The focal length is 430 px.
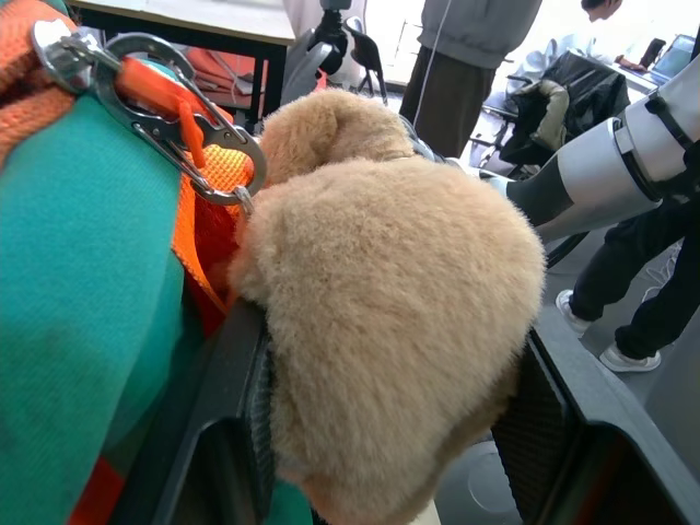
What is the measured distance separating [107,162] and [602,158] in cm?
31.1

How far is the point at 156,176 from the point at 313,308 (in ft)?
0.131

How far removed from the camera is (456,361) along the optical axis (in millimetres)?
66

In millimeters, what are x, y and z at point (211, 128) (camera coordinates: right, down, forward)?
(-28, -28, 87)

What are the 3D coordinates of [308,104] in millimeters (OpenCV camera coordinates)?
(-10, -39, 106)

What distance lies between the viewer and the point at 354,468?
0.067m

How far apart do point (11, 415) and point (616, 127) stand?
1.153 ft

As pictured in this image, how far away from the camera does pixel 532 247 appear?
72 millimetres

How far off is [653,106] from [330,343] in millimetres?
316

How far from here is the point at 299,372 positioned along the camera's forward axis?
0.217ft

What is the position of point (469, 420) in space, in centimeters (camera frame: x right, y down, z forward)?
(2.0, 2.6, 7.1)

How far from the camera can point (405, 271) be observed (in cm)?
6.5

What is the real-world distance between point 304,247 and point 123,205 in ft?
0.103

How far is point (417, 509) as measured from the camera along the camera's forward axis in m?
0.076

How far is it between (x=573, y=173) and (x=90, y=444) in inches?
12.84

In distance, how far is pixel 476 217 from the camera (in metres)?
0.070

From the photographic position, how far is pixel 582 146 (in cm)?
30.8

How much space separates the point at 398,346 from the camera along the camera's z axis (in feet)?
0.209
